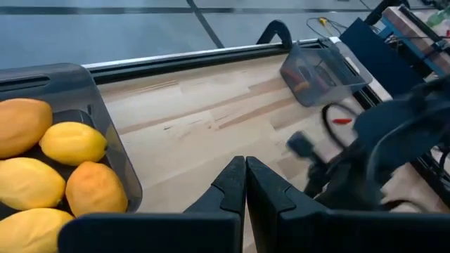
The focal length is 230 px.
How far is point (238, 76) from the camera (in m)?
0.494
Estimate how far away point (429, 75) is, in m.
1.293
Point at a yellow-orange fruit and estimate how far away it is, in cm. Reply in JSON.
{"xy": [95, 195], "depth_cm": 23.0}
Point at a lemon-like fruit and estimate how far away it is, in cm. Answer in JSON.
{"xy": [72, 143], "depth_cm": 25.7}
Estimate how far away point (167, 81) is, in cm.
41.5
